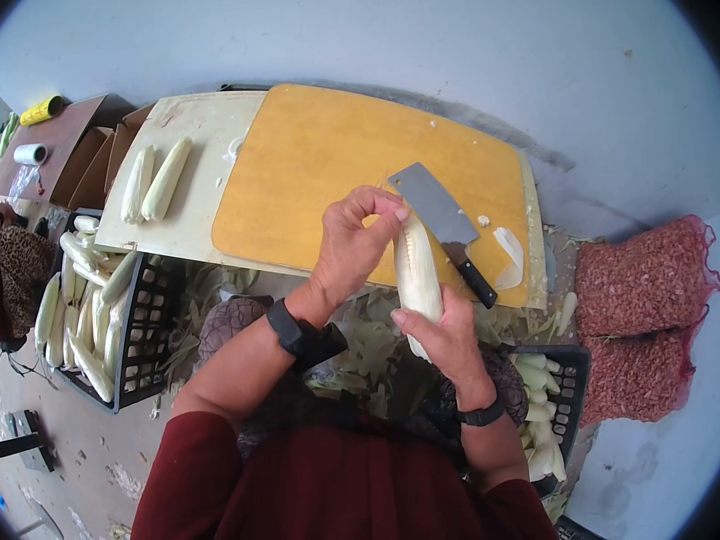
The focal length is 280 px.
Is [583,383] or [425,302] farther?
[583,383]

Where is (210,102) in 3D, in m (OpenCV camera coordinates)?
(-0.334, -0.382, 0.473)

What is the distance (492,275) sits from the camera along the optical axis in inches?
18.60

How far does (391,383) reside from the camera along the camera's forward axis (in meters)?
0.702

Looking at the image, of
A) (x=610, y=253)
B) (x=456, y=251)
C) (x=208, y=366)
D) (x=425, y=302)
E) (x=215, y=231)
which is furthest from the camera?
(x=610, y=253)

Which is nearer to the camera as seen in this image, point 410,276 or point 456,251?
point 410,276

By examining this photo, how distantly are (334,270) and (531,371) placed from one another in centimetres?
61.5

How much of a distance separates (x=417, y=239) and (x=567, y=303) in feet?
2.876

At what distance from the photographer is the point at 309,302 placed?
0.244 meters

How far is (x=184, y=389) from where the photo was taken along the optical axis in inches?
8.89

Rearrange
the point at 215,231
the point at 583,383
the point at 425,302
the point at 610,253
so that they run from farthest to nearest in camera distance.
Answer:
the point at 610,253
the point at 583,383
the point at 215,231
the point at 425,302

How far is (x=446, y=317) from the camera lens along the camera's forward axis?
0.286 metres

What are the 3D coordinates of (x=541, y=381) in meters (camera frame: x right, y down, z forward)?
(0.466, 0.280, 0.551)

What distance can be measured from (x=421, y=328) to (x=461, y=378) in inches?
3.01

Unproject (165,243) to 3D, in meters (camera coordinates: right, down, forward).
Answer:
(-0.344, -0.048, 0.402)

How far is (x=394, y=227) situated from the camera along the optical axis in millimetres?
259

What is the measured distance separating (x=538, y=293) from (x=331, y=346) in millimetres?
455

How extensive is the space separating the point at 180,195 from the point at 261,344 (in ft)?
1.190

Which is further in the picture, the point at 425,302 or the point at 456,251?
the point at 456,251

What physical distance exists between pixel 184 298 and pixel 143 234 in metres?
0.282

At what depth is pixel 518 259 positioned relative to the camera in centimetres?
47.0

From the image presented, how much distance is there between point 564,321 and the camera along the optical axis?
0.770 meters

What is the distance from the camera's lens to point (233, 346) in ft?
0.808
